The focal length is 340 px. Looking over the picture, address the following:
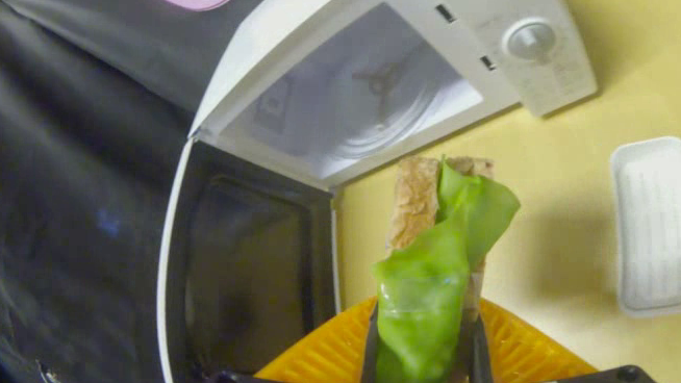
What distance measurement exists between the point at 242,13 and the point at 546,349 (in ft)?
2.478

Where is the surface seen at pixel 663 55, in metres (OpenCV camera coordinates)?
(0.326, -0.158, 0.193)

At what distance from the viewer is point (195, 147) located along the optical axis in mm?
375

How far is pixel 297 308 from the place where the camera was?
1.327 feet

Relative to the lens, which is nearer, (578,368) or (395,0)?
(578,368)

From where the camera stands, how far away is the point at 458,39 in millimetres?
241

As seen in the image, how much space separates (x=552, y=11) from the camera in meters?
0.170

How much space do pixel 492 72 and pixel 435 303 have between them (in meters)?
0.271

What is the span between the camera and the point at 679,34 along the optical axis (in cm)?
17.4

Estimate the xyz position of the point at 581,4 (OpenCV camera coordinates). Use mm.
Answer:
(297, -276, 281)

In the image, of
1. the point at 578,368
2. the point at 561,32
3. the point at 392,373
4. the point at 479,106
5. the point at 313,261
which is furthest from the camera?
the point at 313,261

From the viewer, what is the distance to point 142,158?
0.808 m

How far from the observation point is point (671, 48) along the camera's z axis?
0.185 metres

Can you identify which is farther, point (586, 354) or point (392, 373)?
point (586, 354)

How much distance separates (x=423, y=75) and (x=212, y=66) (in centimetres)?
58.0

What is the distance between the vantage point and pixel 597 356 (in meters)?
0.193

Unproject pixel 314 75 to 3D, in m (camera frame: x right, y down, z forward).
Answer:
(-0.052, -0.227, 0.556)

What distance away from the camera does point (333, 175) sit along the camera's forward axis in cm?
48.5

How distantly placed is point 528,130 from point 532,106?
0.041 meters

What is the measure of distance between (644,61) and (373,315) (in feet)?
1.227

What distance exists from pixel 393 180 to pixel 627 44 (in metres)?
0.362

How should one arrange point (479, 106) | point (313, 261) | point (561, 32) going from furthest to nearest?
point (313, 261), point (479, 106), point (561, 32)

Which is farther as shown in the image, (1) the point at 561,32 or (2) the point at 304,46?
(2) the point at 304,46
